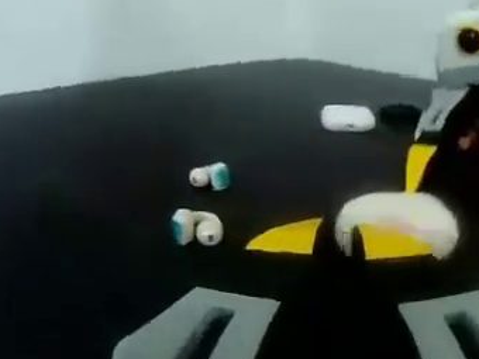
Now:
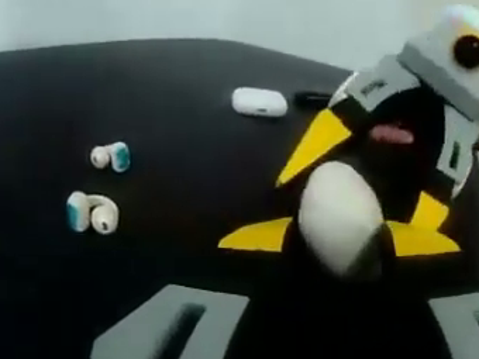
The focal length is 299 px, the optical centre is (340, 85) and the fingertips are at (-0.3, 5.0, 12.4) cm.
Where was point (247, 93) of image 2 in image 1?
[334, 110]
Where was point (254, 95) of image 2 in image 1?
[341, 111]
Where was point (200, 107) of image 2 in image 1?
[293, 127]
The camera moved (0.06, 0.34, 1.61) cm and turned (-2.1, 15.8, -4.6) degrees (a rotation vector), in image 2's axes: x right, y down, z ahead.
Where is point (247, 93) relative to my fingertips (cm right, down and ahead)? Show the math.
Match in image 1: (334, 110)
Lens distortion: small
With the camera's turn undone = (334, 110) rotated by (2.1, -15.8, 4.6) degrees = (247, 96)
Parallax in y = 96 − 93 = 3 px, too small to triangulate
Depth ≈ 30.7 cm
Right of the camera ≈ -9.9 cm
Down from the camera ≈ 0.9 cm
From the fingertips = (right, down, depth) − fingertips = (-9.9, 0.9, 30.7) − (-0.3, 5.0, 12.4) = (-9.6, -4.1, 18.3) cm
Between the fingers? no
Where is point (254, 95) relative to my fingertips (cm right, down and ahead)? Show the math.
Match in image 1: (341, 111)
Lens distortion: small
With the camera's turn undone = (341, 111) rotated by (2.1, -15.8, 4.6) degrees = (255, 97)
Parallax in y = 97 − 95 = 2 px, too small to triangulate
Depth ≈ 30.6 cm
Right of the camera ≈ -9.1 cm
Down from the camera ≈ 1.0 cm
From the fingertips = (right, down, depth) − fingertips = (-9.1, 1.0, 30.6) − (-0.3, 5.0, 12.4) = (-8.8, -4.0, 18.2) cm
Between the fingers? no
